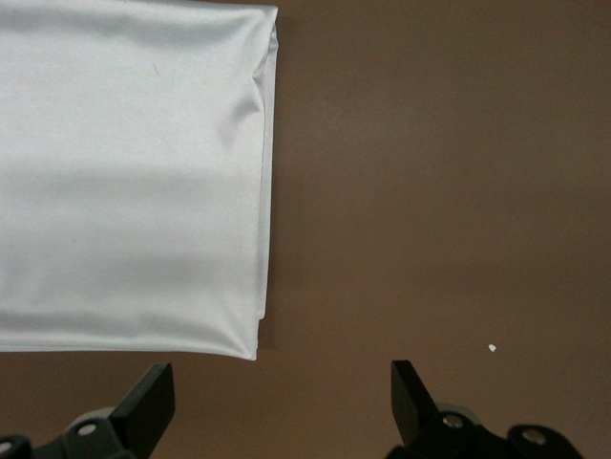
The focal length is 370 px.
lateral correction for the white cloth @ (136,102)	151 mm left
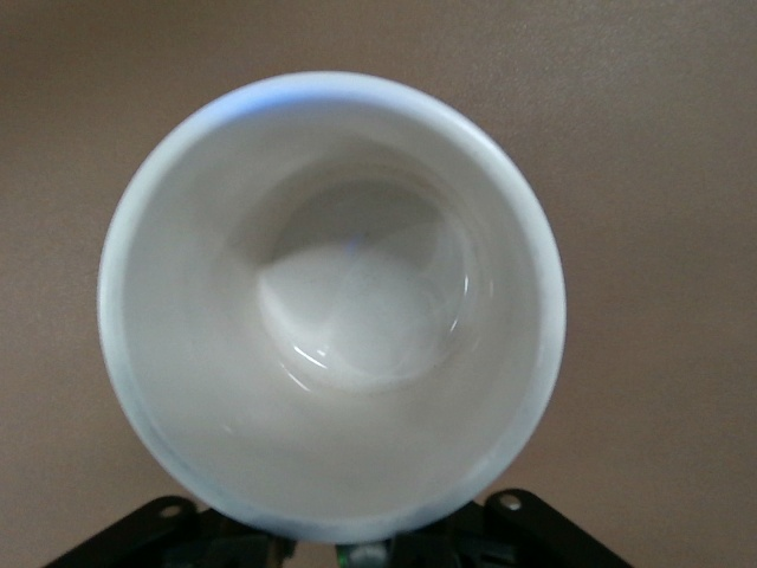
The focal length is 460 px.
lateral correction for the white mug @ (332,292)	6 mm left
